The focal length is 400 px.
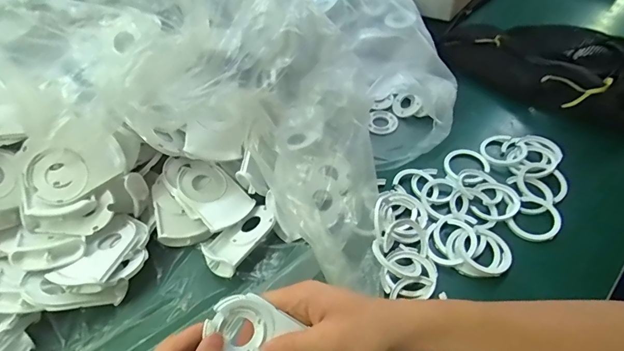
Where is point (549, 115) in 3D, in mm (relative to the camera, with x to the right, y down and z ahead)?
(314, -80, 529)

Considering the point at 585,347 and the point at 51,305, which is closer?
the point at 585,347

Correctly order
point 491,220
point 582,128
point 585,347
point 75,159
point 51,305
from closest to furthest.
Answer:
point 585,347, point 51,305, point 75,159, point 491,220, point 582,128

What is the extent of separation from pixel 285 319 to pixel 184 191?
0.184 m

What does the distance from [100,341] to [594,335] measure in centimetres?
40.2

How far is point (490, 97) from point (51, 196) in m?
0.552

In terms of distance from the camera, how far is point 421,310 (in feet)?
0.990

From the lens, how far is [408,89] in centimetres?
47.6

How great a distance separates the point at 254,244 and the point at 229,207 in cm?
5.4

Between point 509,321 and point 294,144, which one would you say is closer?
point 509,321

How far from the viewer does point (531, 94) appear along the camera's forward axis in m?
0.515

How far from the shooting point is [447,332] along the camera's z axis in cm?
29.4

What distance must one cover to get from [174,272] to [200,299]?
0.159 feet

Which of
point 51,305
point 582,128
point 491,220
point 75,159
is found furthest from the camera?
point 582,128

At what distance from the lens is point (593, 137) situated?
1.693 feet

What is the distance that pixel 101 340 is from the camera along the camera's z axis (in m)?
0.364

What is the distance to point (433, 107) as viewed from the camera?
19.79 inches

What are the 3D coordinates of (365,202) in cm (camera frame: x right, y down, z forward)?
(5.9, 2.9, 44.0)

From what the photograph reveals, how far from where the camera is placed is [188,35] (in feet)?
1.299

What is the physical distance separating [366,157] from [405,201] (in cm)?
6.4

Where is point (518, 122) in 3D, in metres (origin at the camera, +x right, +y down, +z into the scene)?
(0.279, -0.072, 0.540)

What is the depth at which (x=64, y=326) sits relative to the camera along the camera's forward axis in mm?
371

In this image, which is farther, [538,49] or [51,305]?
[538,49]
